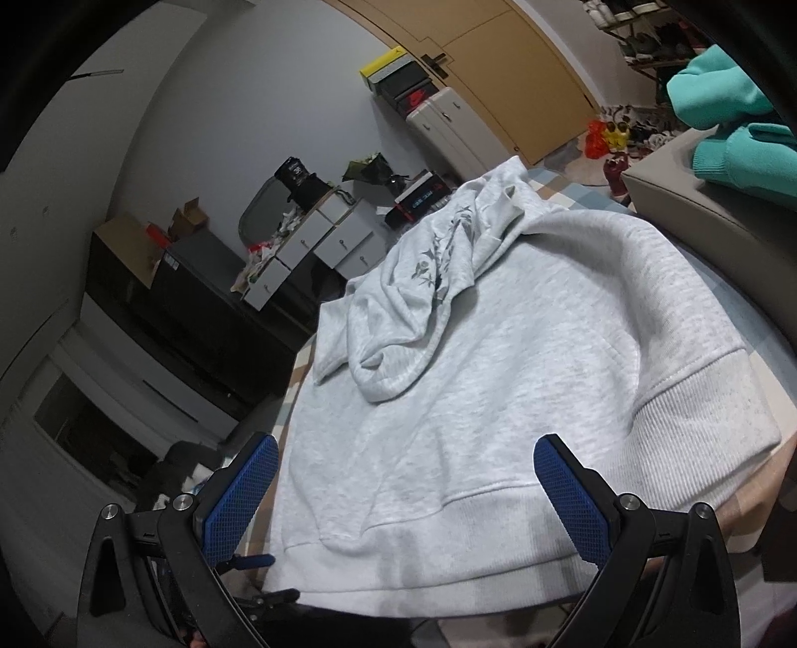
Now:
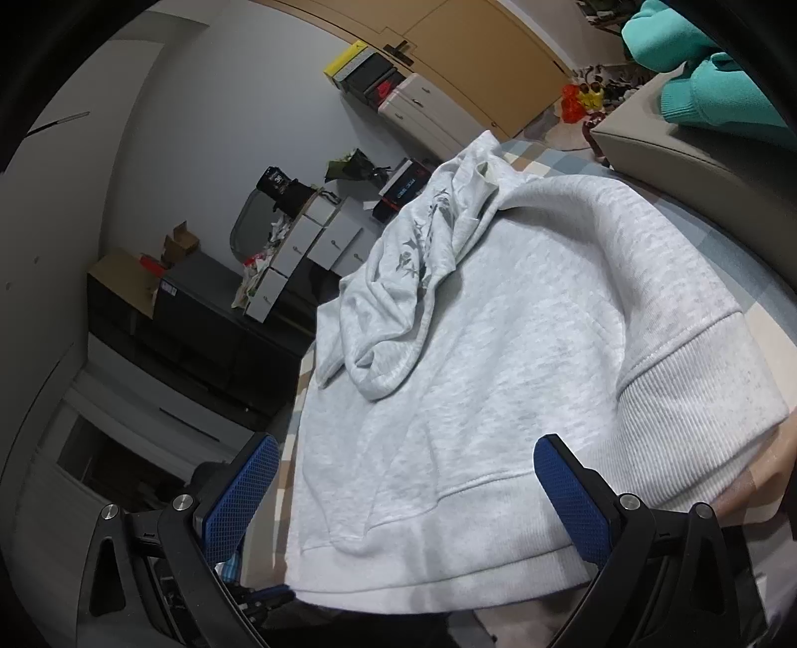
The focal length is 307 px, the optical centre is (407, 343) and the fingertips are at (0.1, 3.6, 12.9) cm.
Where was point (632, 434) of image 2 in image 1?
[646, 448]
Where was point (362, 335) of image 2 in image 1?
[370, 336]
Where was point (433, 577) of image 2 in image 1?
[431, 582]
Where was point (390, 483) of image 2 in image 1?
[393, 484]
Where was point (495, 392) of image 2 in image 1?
[513, 403]
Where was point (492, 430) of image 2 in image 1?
[508, 439]
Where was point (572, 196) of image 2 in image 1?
[602, 230]
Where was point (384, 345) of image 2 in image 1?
[394, 348]
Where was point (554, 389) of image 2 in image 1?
[567, 406]
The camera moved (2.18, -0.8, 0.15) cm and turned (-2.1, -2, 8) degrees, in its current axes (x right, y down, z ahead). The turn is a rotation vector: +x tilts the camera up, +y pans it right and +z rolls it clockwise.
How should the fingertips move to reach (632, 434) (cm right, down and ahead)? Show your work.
Same point in image 1: (646, 448)
Lens distortion: too large to triangulate
Depth ≈ 8.9 cm
Right of the camera ≈ 8.4 cm
Down from the camera ≈ 3.4 cm
Offset = (right, down, depth) - fingertips = (8.4, 3.4, 8.9) - (0.1, 3.6, 12.9) = (8.3, -0.2, -4.0) cm
Between the fingers? no
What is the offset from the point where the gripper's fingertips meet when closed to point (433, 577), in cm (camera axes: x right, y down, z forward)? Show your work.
Same point in image 1: (431, 582)
Lens distortion: too large to triangulate
Depth ≈ 13.9 cm
Right of the camera ≈ 1.5 cm
Down from the camera ≈ 13.5 cm
Offset = (right, down, depth) - fingertips = (1.5, 13.5, 13.9) - (0.1, 3.6, 12.9) = (1.4, 9.9, 1.0) cm
Between the fingers? no
